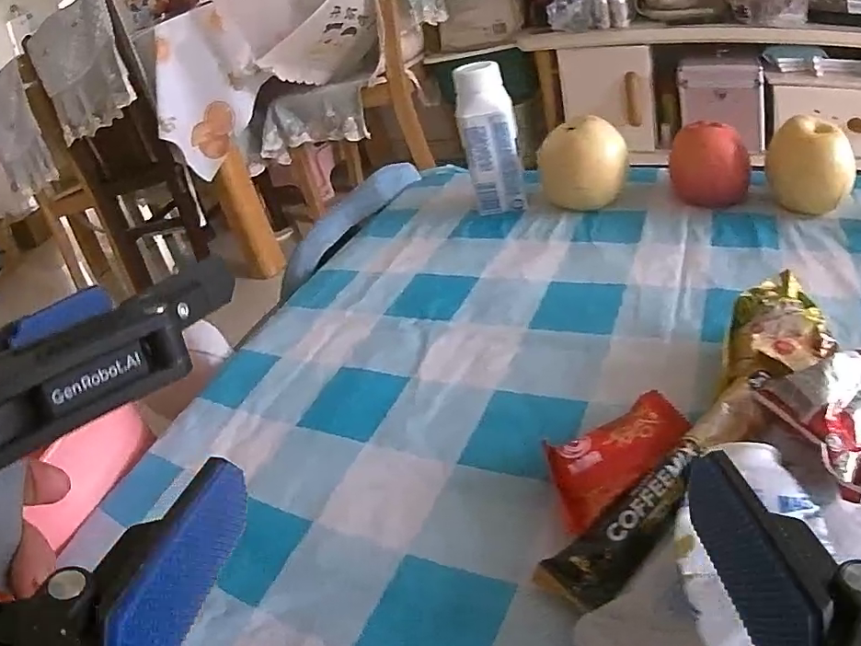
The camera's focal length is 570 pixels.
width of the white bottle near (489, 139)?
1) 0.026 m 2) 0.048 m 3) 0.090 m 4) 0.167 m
2) 0.048 m
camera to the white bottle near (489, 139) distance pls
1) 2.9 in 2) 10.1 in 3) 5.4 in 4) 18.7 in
4) 18.7 in
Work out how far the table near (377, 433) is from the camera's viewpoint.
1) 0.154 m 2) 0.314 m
2) 0.314 m
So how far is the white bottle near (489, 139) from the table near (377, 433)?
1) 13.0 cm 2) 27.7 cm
2) 27.7 cm
